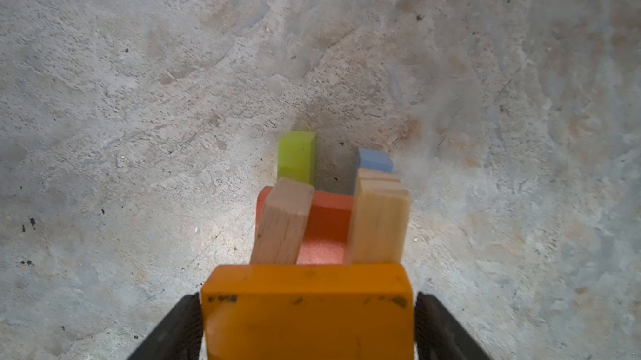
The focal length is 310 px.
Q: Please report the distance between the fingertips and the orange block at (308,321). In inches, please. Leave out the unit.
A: 0.4
